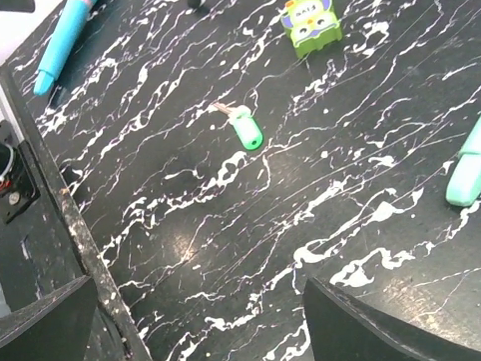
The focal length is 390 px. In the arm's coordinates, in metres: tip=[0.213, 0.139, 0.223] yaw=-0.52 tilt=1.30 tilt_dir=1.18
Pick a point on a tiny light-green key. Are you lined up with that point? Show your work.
Tiny light-green key: at (240, 118)
Where the gripper would land, going straight down: (311, 348)
Offset right in the picture ≈ -0.048 m
Offset up in the picture ≈ 0.245 m
Picture right, in the arm's axes = (cos(yaw), sin(yaw)) = (cos(-0.52), sin(-0.52)) = (0.868, -0.497)
Picture up, in the arm's axes = (-sin(yaw), cos(yaw)) = (0.497, 0.868)
Move = offset right × picture right + offset up × picture up = -0.048 × (0.868, -0.497) + 0.245 × (0.497, 0.868) = (0.080, 0.237) m
Target = tip + move = (0.213, 0.139) + (0.080, 0.237) = (0.293, 0.376) m
Distance to move = √(0.080² + 0.237²) = 0.250 m
Lined up (within 0.02 m)? 0.250 ≥ 0.02, so no
